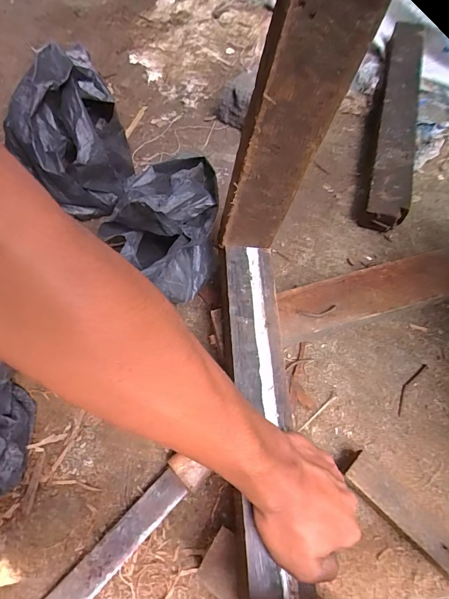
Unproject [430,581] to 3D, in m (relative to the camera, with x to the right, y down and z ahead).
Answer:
(0.193, 0.264, 0.340)

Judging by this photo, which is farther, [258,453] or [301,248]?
[301,248]

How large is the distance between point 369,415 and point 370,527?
0.11 metres

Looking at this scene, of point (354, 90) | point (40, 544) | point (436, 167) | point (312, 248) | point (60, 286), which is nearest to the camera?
point (60, 286)

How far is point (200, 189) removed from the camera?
38.7 centimetres

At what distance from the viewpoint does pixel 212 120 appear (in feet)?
2.11

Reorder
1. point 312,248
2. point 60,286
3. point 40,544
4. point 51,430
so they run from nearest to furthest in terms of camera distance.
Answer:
point 60,286 → point 40,544 → point 51,430 → point 312,248

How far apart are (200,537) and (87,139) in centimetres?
47.6

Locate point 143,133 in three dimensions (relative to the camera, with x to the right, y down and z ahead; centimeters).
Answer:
(-14.2, -29.1, 63.9)

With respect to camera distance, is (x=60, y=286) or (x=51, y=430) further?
(x=51, y=430)

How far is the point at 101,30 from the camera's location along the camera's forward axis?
0.79 meters

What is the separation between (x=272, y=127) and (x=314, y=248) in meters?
0.25

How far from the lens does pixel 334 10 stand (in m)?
0.22

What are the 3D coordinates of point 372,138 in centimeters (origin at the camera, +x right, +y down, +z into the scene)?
(24.0, -26.0, 59.0)

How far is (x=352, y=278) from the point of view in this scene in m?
0.44

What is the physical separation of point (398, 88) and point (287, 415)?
23.18 inches

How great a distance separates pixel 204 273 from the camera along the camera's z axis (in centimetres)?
45.7

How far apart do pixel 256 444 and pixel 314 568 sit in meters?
0.12

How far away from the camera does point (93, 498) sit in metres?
0.38

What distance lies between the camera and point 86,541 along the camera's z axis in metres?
0.36

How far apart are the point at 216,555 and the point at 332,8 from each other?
424 millimetres

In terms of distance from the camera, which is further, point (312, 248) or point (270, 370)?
point (312, 248)

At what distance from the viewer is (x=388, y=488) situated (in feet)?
1.16
